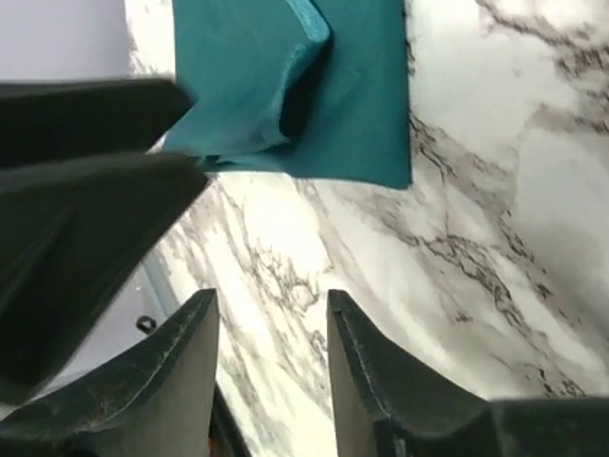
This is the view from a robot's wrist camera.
**Is point (177, 184) located more distant from the camera compared to point (310, 259)? Yes or no?**
no

**Is point (556, 272) located more distant from the camera compared to point (347, 195)? Yes or no?**
no

**Is point (459, 269) located more distant from the camera compared to point (509, 180)? Yes or no?**
yes

**I need the actual distance from point (459, 269) to point (347, 195), not the on-screen one.**
roughly 66 millimetres

**What's the 3D distance point (310, 259) to point (517, 279)?**
roughly 130 millimetres

**Kindly provide the distance between point (177, 184) and point (509, 180).**
roughly 88 millimetres

